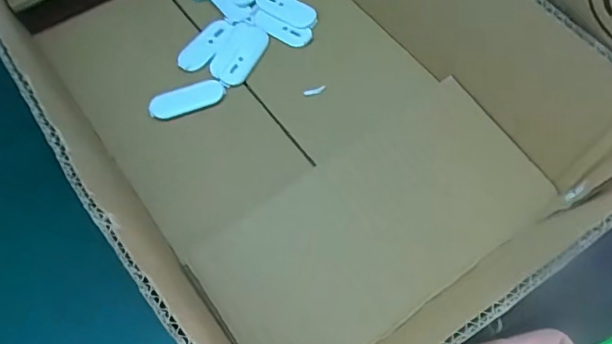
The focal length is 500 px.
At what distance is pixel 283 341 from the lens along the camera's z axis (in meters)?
0.257

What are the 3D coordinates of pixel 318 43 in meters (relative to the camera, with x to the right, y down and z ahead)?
(0.009, -0.089, 0.348)

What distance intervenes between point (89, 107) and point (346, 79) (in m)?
0.203

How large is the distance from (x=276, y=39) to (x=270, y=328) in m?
0.197

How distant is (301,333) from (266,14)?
0.223 meters

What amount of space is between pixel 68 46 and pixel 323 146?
213mm

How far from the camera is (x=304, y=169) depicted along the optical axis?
0.303 metres

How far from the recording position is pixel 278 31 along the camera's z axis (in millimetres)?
353

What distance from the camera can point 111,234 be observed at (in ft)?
0.672

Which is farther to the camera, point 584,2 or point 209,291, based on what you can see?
point 209,291

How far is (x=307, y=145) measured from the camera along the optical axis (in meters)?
0.314

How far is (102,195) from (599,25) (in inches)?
9.44

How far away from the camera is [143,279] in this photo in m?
0.195

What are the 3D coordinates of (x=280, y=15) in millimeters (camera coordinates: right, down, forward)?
(-19, -112, 357)

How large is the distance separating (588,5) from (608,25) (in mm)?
13

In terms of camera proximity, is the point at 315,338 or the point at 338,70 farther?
the point at 338,70

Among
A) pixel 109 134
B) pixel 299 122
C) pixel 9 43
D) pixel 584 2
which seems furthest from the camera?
pixel 109 134

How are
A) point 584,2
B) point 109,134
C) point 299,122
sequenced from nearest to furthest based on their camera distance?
point 584,2, point 299,122, point 109,134

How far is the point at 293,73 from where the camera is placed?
34.1 centimetres

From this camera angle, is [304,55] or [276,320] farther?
[304,55]

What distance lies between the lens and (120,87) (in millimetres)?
433

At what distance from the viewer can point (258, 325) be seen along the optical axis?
0.257m

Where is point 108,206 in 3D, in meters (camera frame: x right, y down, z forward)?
(-0.087, 0.015, 0.222)
